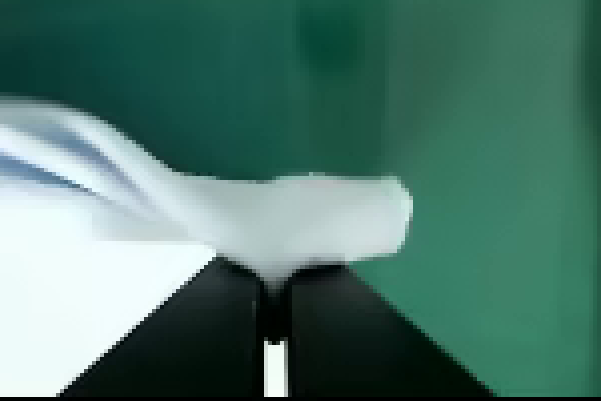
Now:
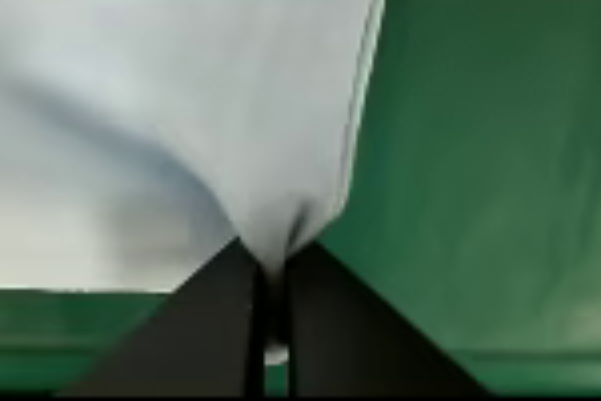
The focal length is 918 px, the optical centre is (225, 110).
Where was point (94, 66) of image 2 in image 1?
out of view
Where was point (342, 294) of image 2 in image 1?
on the gripper
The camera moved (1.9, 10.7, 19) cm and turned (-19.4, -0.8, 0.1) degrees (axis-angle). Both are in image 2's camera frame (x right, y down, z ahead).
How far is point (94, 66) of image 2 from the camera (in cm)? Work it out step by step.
Same point in image 1: out of view, so can't triangulate
Depth by eye ≈ 24.9 cm
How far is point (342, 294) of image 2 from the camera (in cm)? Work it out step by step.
Same point in image 1: it moves with the camera, so can't triangulate
Depth by eye ≈ 13.2 cm
